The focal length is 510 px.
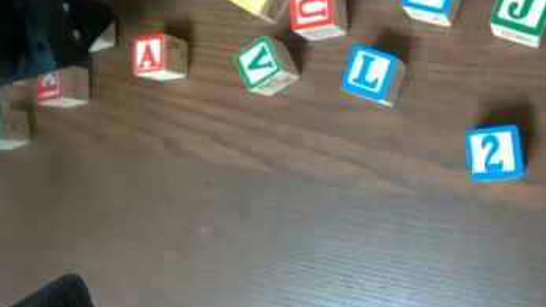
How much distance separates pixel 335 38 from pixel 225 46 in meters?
0.092

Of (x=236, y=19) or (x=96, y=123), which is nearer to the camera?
(x=236, y=19)

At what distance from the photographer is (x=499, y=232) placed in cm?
30.7

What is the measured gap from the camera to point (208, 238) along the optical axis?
0.406 metres

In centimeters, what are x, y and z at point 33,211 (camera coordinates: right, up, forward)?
(-21.3, -5.1, 49.3)

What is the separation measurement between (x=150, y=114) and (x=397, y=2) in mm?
221

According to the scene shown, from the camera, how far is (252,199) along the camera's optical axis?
38.9cm

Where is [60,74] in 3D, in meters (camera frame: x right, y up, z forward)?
(-0.174, 0.066, 0.441)

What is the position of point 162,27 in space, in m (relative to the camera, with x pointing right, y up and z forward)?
(-0.090, 0.105, 0.432)

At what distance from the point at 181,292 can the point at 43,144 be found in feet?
0.639

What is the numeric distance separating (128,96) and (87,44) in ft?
0.198

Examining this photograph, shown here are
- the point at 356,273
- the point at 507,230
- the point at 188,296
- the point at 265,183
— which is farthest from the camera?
the point at 188,296

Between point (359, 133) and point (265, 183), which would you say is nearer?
point (359, 133)

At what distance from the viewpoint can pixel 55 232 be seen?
480mm

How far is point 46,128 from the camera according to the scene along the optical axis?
0.490 m

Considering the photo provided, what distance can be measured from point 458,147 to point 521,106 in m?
0.047

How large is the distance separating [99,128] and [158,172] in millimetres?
74

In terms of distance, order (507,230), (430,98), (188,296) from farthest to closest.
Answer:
1. (188,296)
2. (430,98)
3. (507,230)

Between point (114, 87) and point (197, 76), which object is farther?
point (114, 87)

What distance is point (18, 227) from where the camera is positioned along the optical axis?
50.2 cm

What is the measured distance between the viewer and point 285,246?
375 mm

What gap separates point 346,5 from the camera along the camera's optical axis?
0.357 meters

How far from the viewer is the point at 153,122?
0.434m
